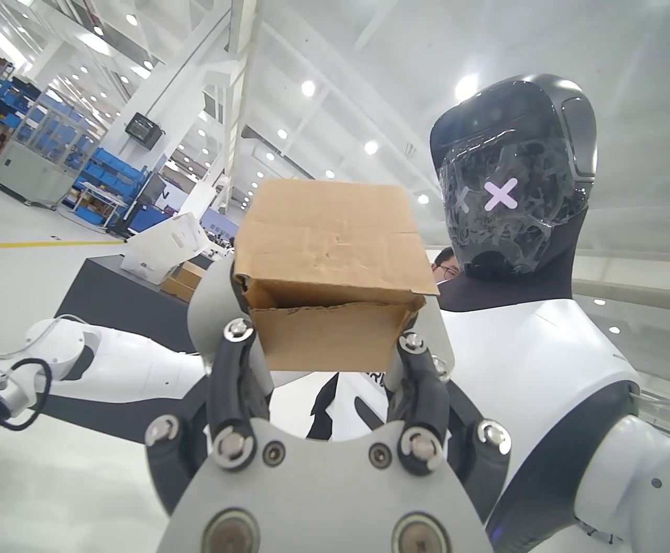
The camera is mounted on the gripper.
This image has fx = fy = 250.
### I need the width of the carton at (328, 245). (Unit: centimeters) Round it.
8 centimeters

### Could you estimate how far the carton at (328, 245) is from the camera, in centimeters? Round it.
11 centimeters

